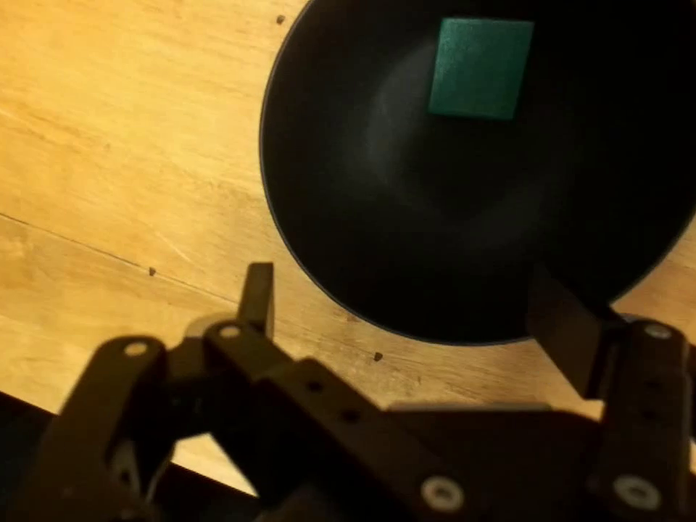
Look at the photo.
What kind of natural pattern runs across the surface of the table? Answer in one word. Grain
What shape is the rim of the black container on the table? Round, like a circle
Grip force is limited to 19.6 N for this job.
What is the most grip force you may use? 19.6 N
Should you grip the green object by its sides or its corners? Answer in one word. Sides
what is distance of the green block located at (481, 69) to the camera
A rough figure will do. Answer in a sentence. The depth of the green block located at (481, 69) is 0.26 meters.
